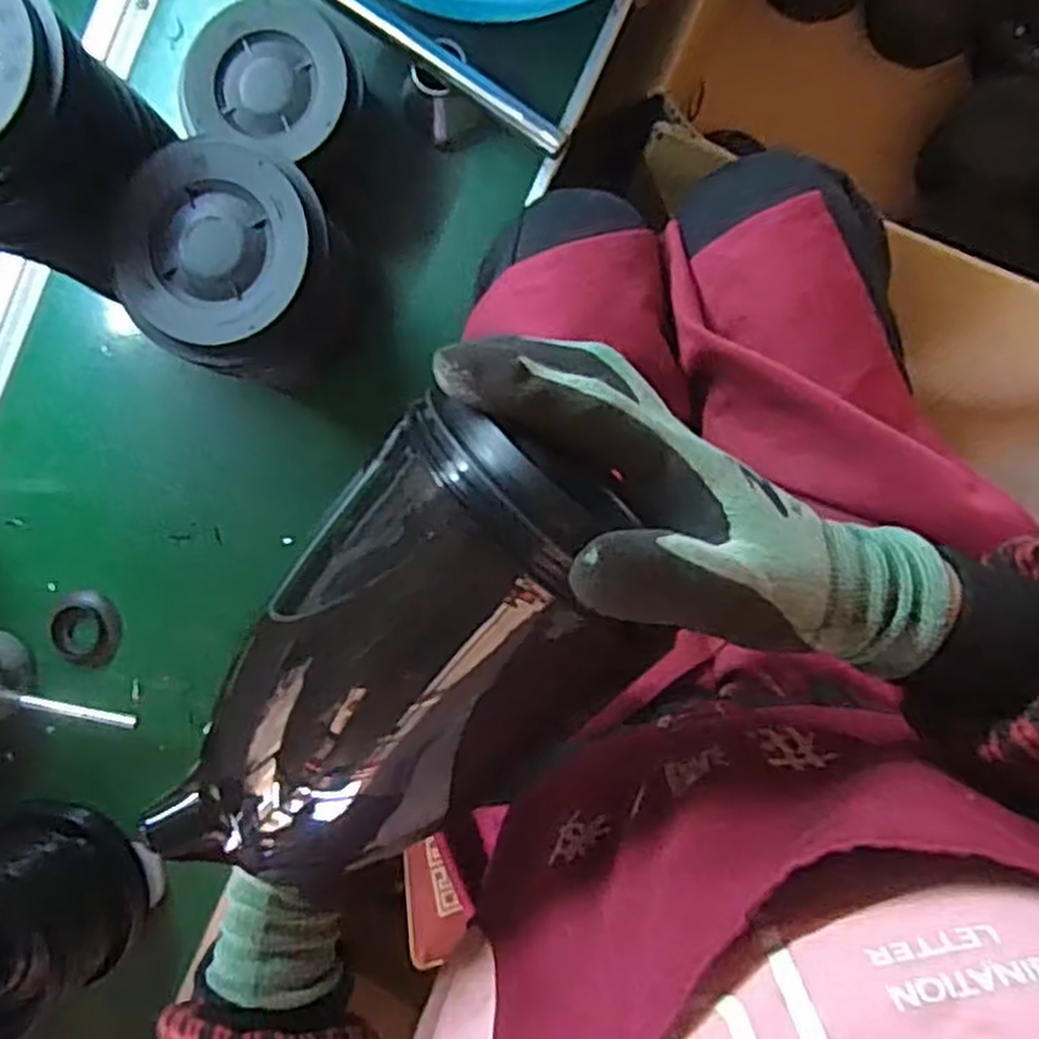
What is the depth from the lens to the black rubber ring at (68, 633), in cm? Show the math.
Edges: (87, 590), (88, 669)
True size parallel to the image plane ~ 6.3 cm
Apparent size = sqrt((88 - 87)**2 + (669 - 590)**2) = 79 px
Focal length ~ 810 px
Depth = focal length * true size / apparent size = 810 * 6.3 / 79 = 64.6 cm
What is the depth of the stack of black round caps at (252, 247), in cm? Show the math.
Edges: (240, 140), (240, 378)
True size parallel to the image plane ~ 15.3 cm
Apparent size = 378 - 140 = 238 px
Depth = focal length * true size / apparent size = 810 * 15.3 / 238 = 52.1 cm
